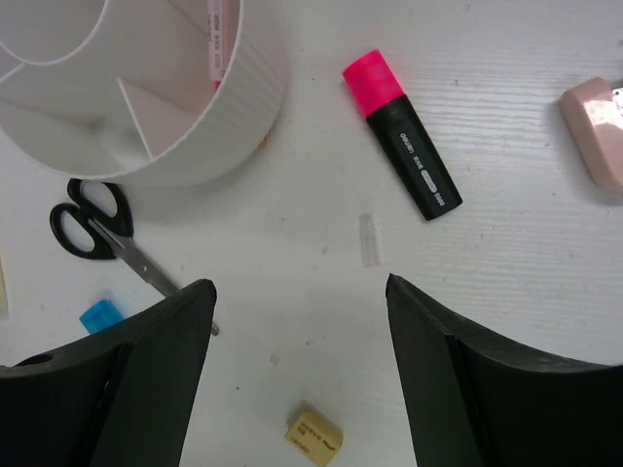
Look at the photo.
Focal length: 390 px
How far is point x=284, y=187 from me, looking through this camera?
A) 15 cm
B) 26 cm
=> B)
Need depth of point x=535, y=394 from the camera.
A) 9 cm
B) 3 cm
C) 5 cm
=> C)
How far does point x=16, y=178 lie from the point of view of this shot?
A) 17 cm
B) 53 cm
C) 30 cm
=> C)
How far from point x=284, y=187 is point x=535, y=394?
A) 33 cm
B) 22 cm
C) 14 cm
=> B)
